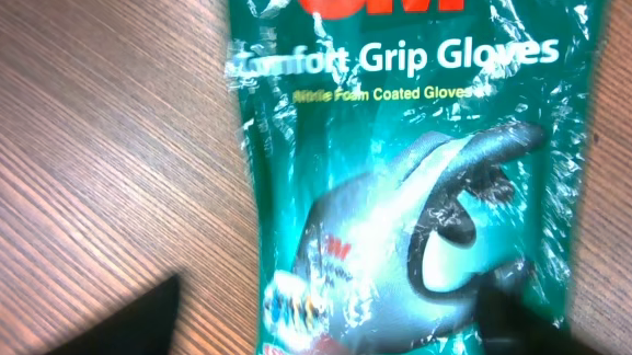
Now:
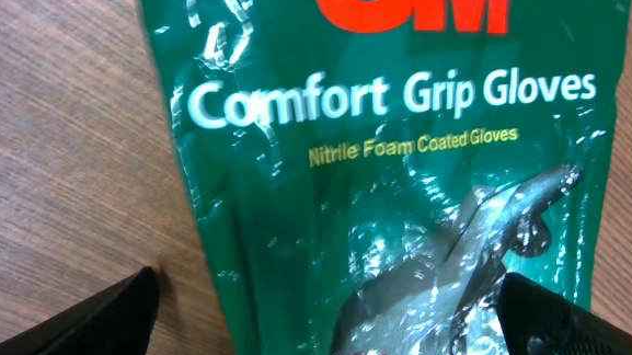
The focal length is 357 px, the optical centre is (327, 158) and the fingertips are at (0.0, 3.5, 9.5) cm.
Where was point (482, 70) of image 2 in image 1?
[434, 40]
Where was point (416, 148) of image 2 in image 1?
[372, 97]
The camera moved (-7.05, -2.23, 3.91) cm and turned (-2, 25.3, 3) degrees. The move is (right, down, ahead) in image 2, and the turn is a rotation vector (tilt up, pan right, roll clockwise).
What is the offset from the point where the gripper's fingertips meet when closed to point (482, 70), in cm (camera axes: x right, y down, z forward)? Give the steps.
Same point in image 1: (434, 40)
Lens distortion: small
Without the rotation = (434, 40) rotated by (2, -25.3, -3) degrees = (267, 28)
Parallax in x = 267 - 482 = -215 px
Pixels from centre = 267 - 327 = -60 px
Depth = (focal length · move right - pixels from centre · move ahead) / parallax = (357 · (-7.05) - (-60) · 3.91) / (-215) = (-2516.85 - (-234.6)) / (-215) = -2282.25 / (-215) = 10.6 cm
Right of the camera = (x - centre x) · depth / focal length = (482 - 327) · 10.6 / 357 = 4.6 cm
Down from the camera = (y - centre y) · depth / focal length = (70 - 158) · 10.6 / 357 = -2.6 cm
Offset = (right, down, depth) - fingertips = (4.6, -2.6, 10.6) - (0.0, 3.5, 9.5) = (4.6, -6.1, 1.1) cm
Between the fingers? no
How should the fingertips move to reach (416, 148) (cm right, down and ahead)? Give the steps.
Same point in image 1: (372, 97)
Lens distortion: small
Without the rotation = (372, 97) rotated by (2, -25.3, -3) degrees = (206, 83)
Parallax in x = 206 - 416 = -210 px
Pixels from centre = 206 - 327 = -121 px
Depth = (focal length · move right - pixels from centre · move ahead) / parallax = (357 · (-7.05) - (-121) · 3.91) / (-210) = (-2516.85 - (-473.11)) / (-210) = -2043.74 / (-210) = 9.7 cm
Right of the camera = (x - centre x) · depth / focal length = (416 - 327) · 9.7 / 357 = 2.4 cm
Down from the camera = (y - centre y) · depth / focal length = (148 - 158) · 9.7 / 357 = -0.3 cm
Offset = (right, down, depth) - fingertips = (2.4, -0.3, 9.7) - (0.0, 3.5, 9.5) = (2.4, -3.8, 0.2) cm
Between the fingers? no
